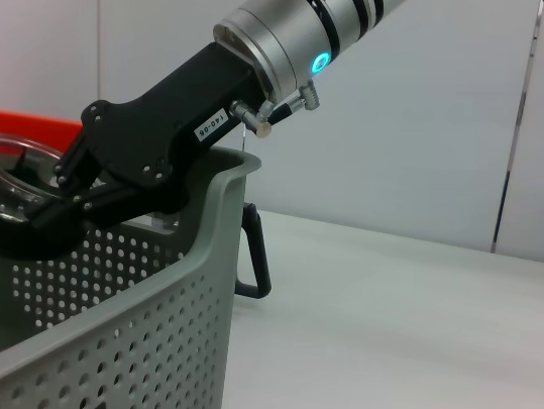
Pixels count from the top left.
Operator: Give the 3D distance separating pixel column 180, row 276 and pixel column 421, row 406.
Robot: About 11.1 inches
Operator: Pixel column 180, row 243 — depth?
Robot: About 15.9 inches
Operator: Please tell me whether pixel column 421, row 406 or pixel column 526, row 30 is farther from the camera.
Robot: Pixel column 526, row 30
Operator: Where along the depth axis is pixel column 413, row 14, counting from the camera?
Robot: About 33.8 inches
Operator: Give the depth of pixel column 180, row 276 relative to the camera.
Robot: About 10.7 inches
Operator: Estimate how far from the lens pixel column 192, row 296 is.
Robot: About 11.9 inches
